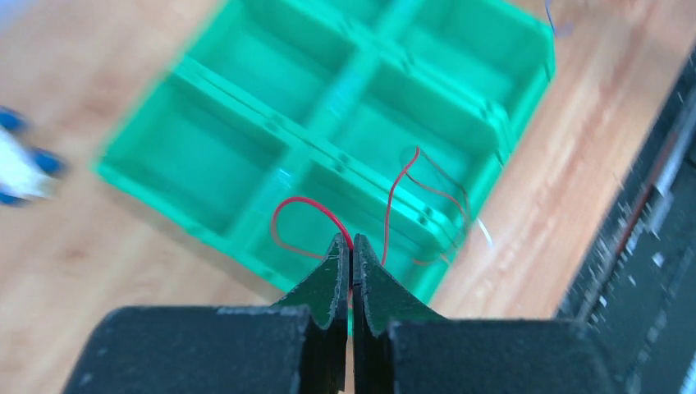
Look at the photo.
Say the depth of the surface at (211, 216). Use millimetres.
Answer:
around 377 mm
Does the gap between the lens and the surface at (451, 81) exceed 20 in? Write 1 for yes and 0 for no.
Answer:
0
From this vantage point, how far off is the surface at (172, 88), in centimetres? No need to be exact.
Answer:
around 36 cm
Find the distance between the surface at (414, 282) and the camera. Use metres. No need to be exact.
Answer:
around 0.36 m
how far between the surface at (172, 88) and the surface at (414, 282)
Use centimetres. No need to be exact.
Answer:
around 32 cm
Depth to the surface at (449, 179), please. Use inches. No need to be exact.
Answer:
around 16 in
